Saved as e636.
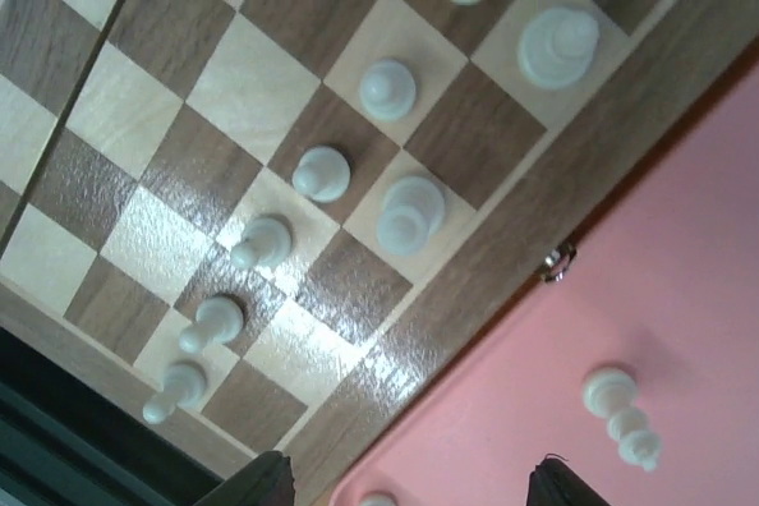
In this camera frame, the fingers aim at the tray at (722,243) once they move up.
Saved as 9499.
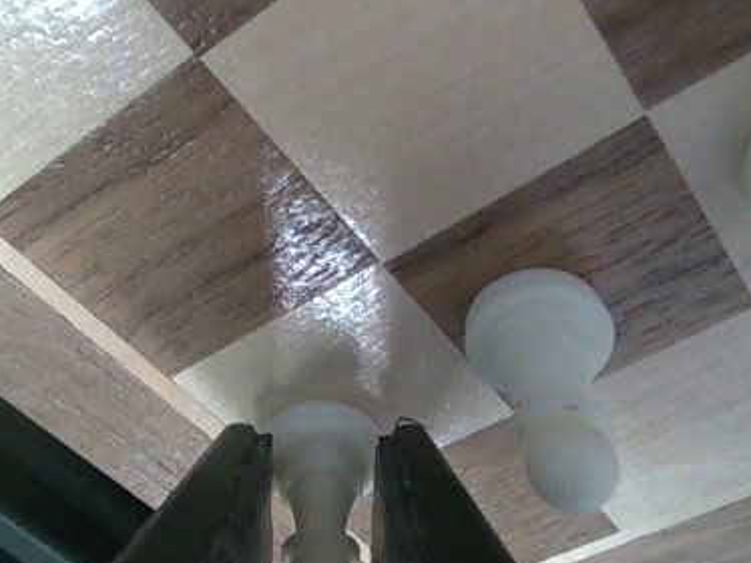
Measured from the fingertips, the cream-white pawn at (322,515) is 7 mm away.
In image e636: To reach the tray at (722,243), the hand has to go right.
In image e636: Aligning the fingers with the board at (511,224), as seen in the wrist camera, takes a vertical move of 28 mm up.
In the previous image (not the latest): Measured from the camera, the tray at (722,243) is 169 mm away.
